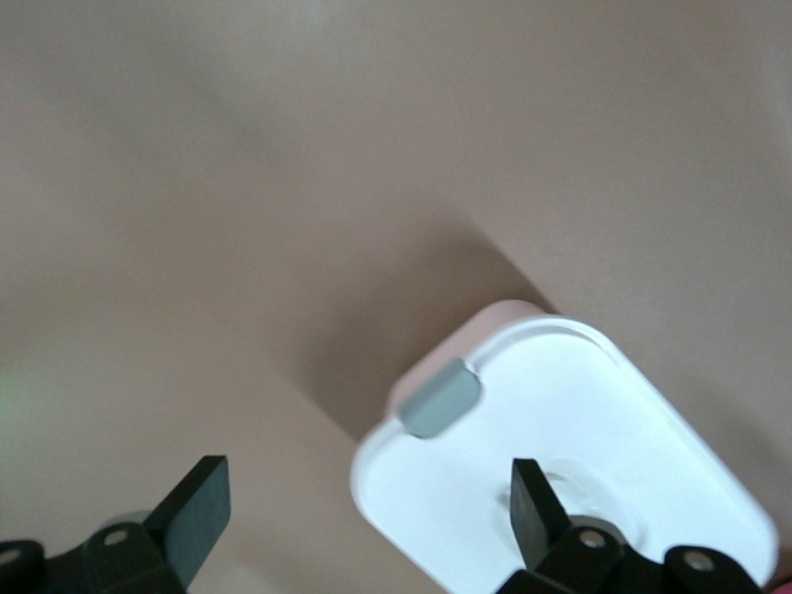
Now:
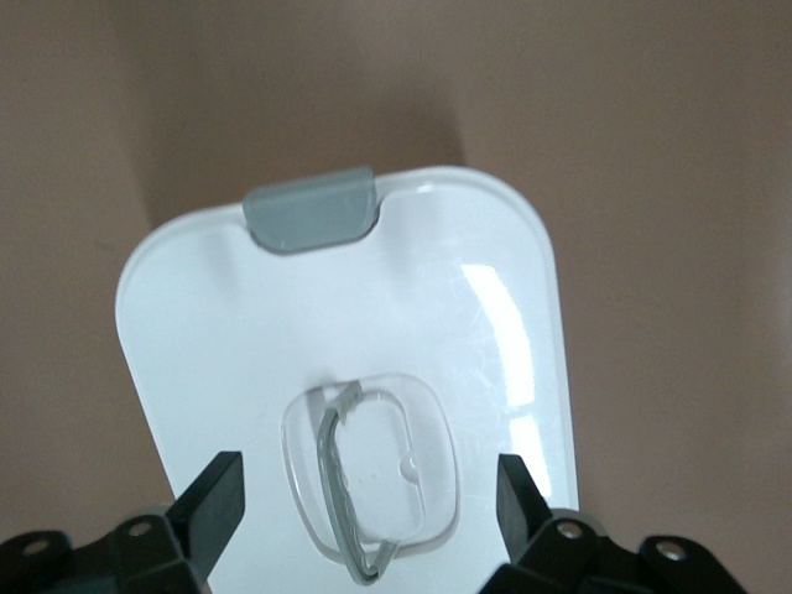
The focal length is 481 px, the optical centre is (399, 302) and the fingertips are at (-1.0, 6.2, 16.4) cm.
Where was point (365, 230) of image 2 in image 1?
[476, 395]
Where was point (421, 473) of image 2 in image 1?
[603, 509]
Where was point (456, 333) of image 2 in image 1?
[575, 417]
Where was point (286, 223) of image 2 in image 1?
[432, 418]
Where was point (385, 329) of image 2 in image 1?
[526, 440]
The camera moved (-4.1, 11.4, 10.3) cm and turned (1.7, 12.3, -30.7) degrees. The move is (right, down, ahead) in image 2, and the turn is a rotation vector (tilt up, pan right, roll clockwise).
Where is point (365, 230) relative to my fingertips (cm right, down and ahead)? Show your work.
Match in image 1: (476, 395)
Lens distortion: small
Without the rotation = (476, 395) rotated by (-1.7, -12.3, 30.7) degrees = (315, 409)
Parallax in y = 409 - 230 = 179 px
Pixels from centre = 409 - 302 = 107 px
Depth = (focal length · move down - pixels from centre · move ahead) / parallax = (481 · 11.4 - 107 · 10.3) / 179 = (5483.4 - 1102.1) / 179 = 4381.3 / 179 = 24.5 cm
Right of the camera = (x - centre x) · depth / focal length = (365 - 399) · 24.5 / 481 = -1.7 cm
Down from the camera = (y - centre y) · depth / focal length = (230 - 302) · 24.5 / 481 = -3.7 cm
From the fingertips = (right, down, depth) - fingertips = (-1.7, -3.7, 24.5) - (-1.0, 6.2, 16.4) = (-0.7, -9.9, 8.1) cm
Between the fingers? no
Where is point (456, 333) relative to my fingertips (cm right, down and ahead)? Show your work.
Match in image 1: (575, 417)
Lens distortion: small
Without the rotation = (575, 417) rotated by (-1.7, -12.3, 30.7) degrees = (388, 472)
Parallax in y = 472 - 333 = 139 px
Pixels from centre = 472 - 302 = 170 px
Depth = (focal length · move down - pixels from centre · move ahead) / parallax = (481 · 11.4 - 170 · 10.3) / 139 = (5483.4 - 1751) / 139 = 3732.4 / 139 = 26.9 cm
Right of the camera = (x - centre x) · depth / focal length = (456 - 399) · 26.9 / 481 = 3.2 cm
Down from the camera = (y - centre y) · depth / focal length = (333 - 302) · 26.9 / 481 = 1.7 cm
From the fingertips = (right, down, depth) - fingertips = (3.2, 1.7, 26.9) - (-1.0, 6.2, 16.4) = (4.2, -4.5, 10.5) cm
Between the fingers? no
